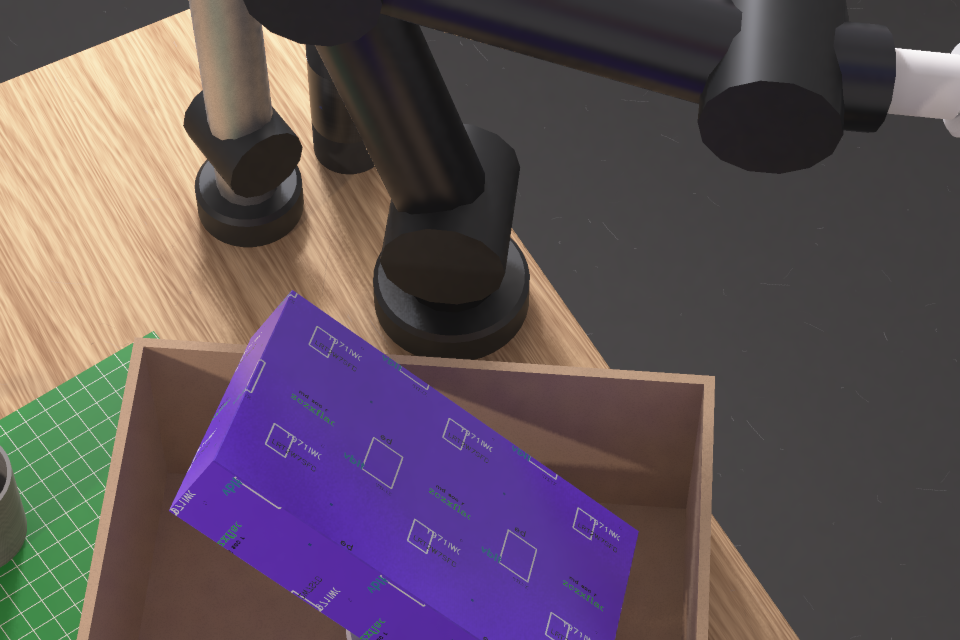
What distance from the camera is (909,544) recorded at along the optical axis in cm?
274.2

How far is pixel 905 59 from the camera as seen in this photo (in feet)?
5.213

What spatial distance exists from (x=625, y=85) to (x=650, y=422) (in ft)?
4.782

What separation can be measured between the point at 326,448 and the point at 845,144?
166.3cm

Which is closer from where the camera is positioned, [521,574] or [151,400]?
[521,574]

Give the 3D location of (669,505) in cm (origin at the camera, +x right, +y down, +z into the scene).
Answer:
(14.0, 13.7, 180.5)

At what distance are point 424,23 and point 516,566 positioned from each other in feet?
1.168

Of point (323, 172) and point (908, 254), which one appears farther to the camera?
point (908, 254)

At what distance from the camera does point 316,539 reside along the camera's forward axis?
58.30 inches

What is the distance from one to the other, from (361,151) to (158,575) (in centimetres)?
40.0

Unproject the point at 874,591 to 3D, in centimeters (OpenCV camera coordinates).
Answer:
(43.6, 30.0, 270.7)

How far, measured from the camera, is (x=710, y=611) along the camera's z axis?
176.3 centimetres

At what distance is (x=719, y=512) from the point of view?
2.764 m

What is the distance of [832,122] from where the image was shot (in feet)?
5.085

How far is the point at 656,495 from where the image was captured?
70.68 inches

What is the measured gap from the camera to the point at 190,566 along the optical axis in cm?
177.8

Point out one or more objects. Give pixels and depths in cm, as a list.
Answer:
- box (395,499): 153.9 cm

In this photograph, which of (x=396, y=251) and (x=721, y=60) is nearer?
(x=721, y=60)
